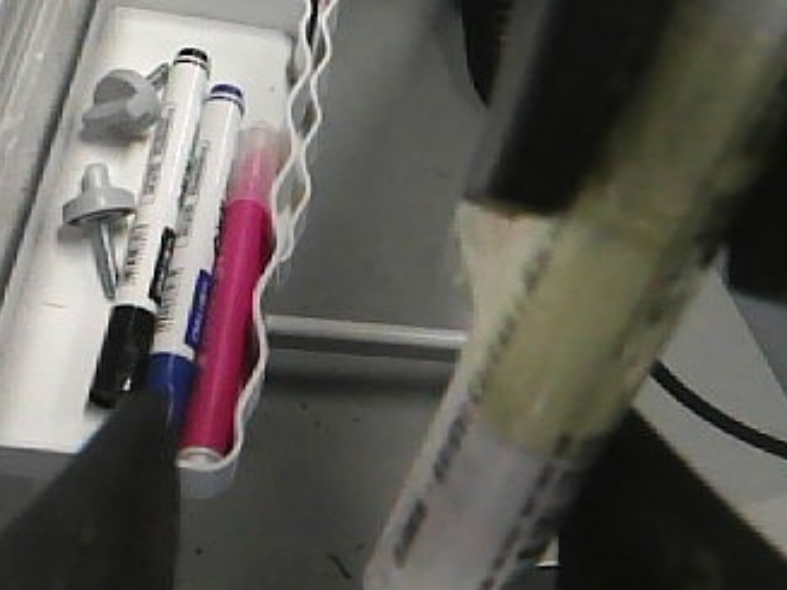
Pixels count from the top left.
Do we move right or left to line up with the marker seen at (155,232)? Left, as far as I can tell.
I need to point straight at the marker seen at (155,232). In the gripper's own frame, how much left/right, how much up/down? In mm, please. Go 69 mm to the left and 97 mm down.
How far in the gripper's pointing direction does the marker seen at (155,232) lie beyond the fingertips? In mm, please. Still 267 mm.
